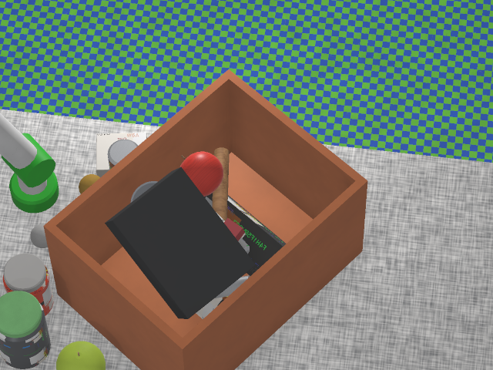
Operator: Say the depth of the box @ column 180, row 243. Tell me briefly.
Robot: Somewhere near 2.86 m.
Operator: Depth to the ball @ column 38, row 237, please. Tell me briefly.
Robot: Roughly 3.14 m.
Operator: What distance separates point column 323, row 79 from the camera? Tell me briefly.
Robot: The depth is 4.18 m.
Operator: nearer the camera? the jar @ column 22, row 331 or point column 436, row 132
Tell me briefly.
Robot: The jar @ column 22, row 331 sits closer.
Operator: What's the depth to point column 269, row 191? Tell me briefly.
Robot: Its depth is about 3.22 m.
Operator: I'd like the distance from the camera to point column 413, row 264. Tell me briefly.
Robot: I'd say 3.15 m.
